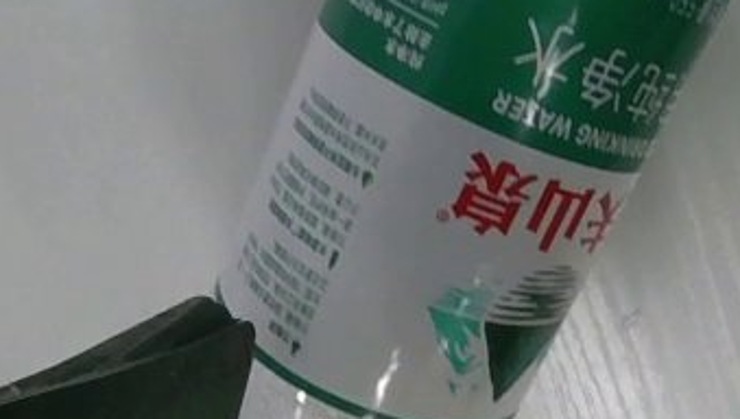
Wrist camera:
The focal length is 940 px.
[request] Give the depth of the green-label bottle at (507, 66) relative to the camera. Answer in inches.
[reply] 5.4 in.
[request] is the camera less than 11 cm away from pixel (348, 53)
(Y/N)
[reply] N.
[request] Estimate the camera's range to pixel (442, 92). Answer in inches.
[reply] 5.6 in.
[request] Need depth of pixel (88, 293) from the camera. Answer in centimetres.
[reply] 23.8 cm.
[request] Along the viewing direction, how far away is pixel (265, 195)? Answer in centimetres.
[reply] 16.5 cm.
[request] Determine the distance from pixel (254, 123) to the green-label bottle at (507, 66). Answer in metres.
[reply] 0.092 m.
